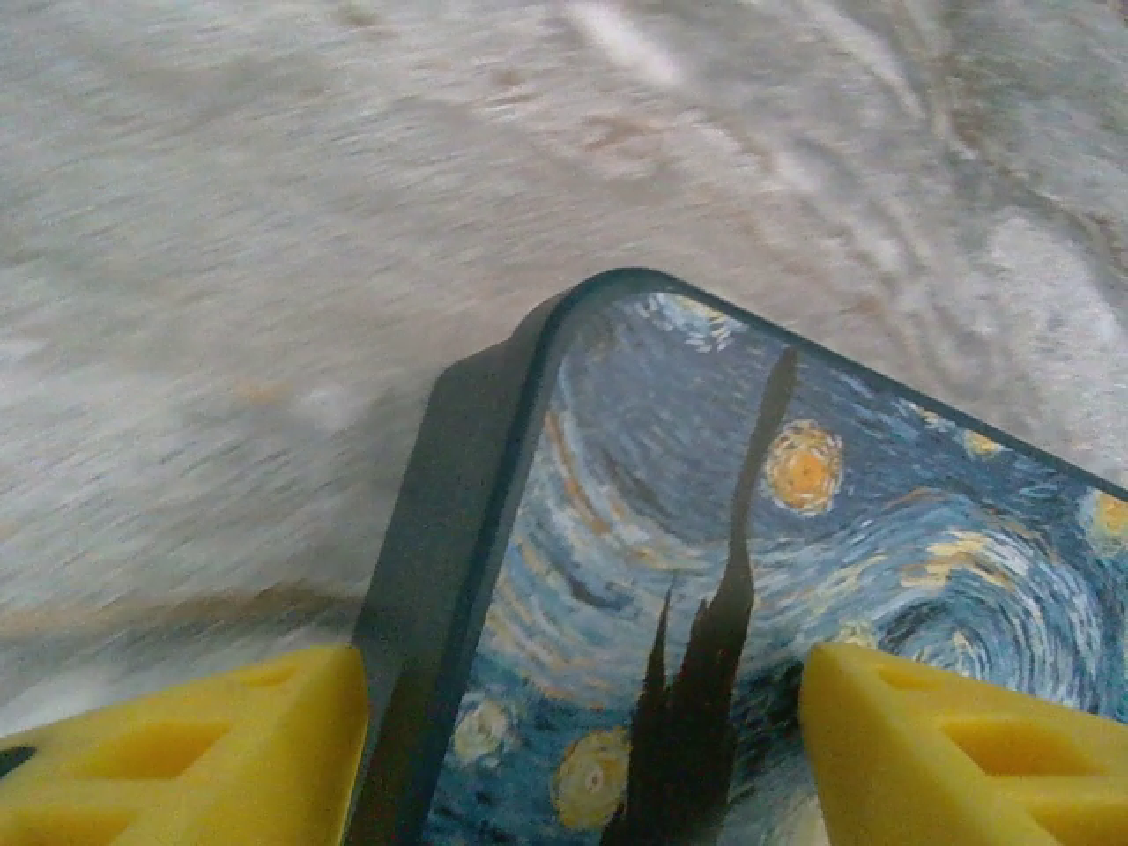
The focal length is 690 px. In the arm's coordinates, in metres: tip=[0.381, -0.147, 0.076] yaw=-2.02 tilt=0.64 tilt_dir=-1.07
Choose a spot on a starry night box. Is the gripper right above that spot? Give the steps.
Starry night box: pixel (660, 494)
Going straight down, the gripper lands at: (582, 684)
Gap right in the picture ~ 0.005 m
Gap up in the picture ~ 0.026 m
Picture right, in the arm's axes = (cos(yaw), sin(yaw)) = (cos(-2.02), sin(-2.02)) = (-0.434, -0.901)
Picture up, in the arm's axes = (-sin(yaw), cos(yaw)) = (0.901, -0.434)
Move = gap right * picture right + gap up * picture up = 0.005 * (-0.434, -0.901) + 0.026 * (0.901, -0.434) = (0.021, -0.016) m
Target = tip + move = (0.381, -0.147) + (0.021, -0.016) = (0.402, -0.163) m
Distance to move = sqrt(0.021**2 + (-0.016)**2) = 0.026 m
Lined up (within 0.02 m)? 0.026 >= 0.02, so no
